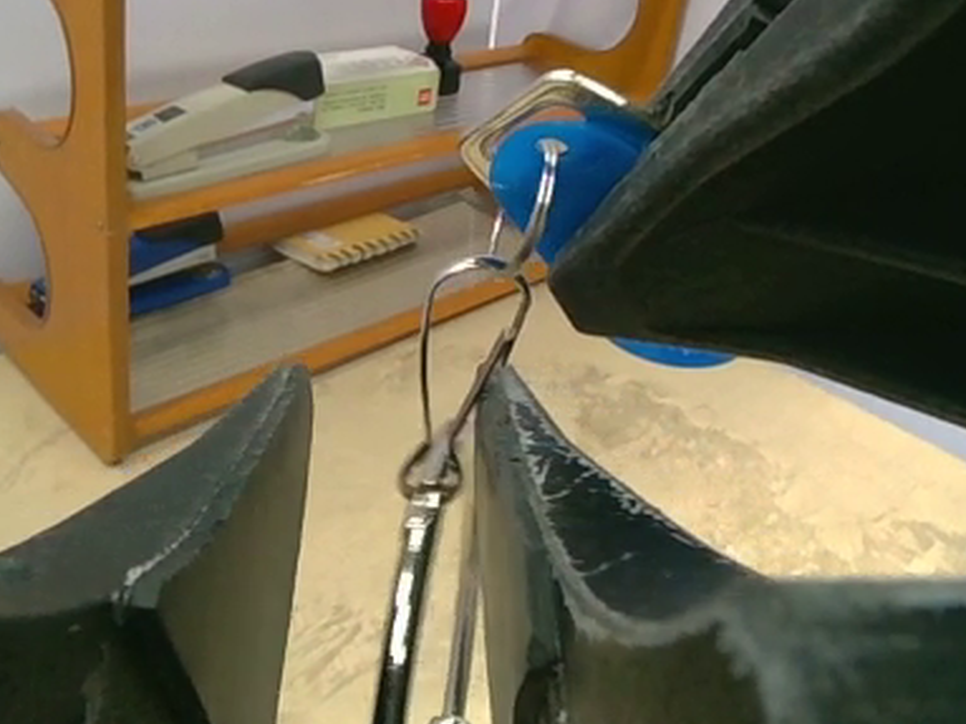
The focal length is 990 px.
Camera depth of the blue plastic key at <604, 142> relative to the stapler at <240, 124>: closer.
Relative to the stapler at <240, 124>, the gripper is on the right.
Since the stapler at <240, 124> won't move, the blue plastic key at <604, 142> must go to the left in the image to meet it.
